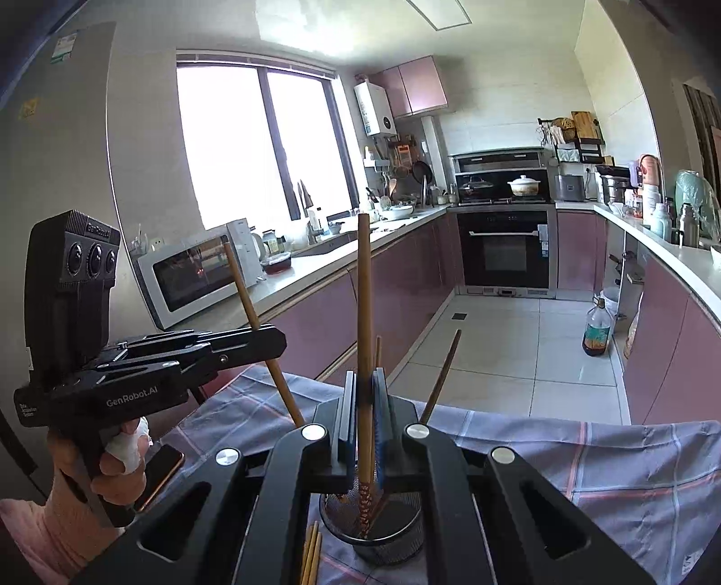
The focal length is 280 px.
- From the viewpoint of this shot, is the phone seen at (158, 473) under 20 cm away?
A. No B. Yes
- A
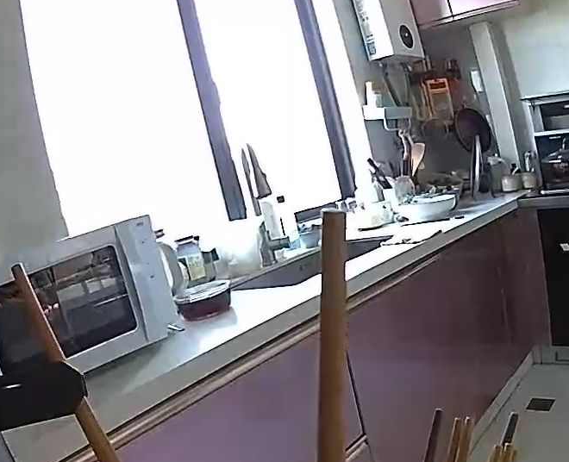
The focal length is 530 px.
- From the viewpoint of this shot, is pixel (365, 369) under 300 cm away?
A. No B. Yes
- B
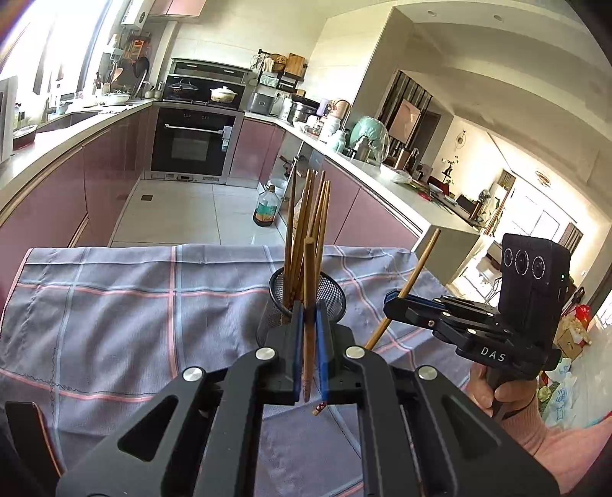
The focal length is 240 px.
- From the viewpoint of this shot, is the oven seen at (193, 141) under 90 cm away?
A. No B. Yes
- A
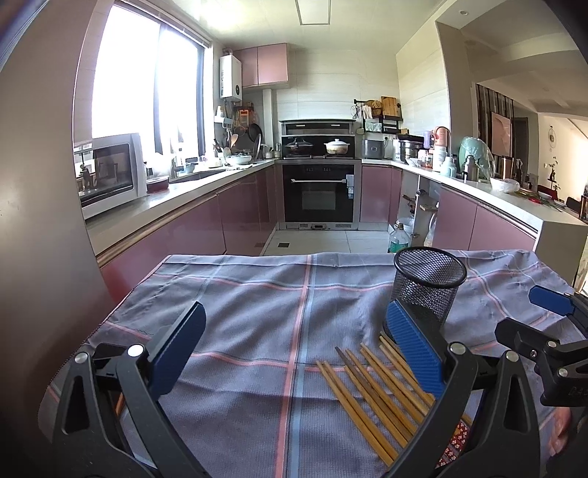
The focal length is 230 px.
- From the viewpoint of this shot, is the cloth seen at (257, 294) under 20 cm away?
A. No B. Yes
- A
